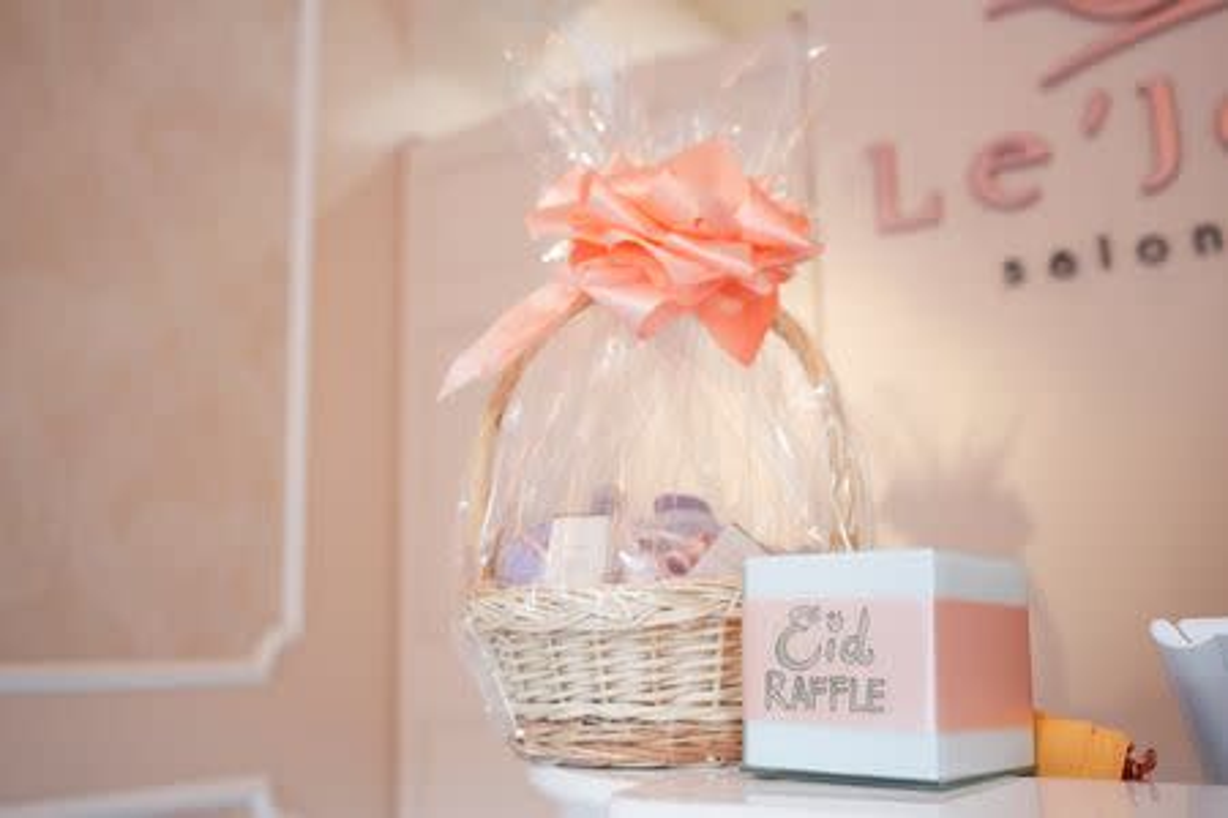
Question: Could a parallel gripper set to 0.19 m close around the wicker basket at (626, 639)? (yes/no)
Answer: No.

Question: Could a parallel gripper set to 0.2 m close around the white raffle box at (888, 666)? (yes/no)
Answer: Yes.

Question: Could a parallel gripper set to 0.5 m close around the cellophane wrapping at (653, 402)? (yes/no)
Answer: Yes.

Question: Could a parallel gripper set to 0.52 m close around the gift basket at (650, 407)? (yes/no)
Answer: Yes.

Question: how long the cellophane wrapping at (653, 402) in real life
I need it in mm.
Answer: Roughly 607 mm at its longest.

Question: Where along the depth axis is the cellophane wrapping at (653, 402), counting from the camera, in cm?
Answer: It's roughly 157.3 cm from the lens.

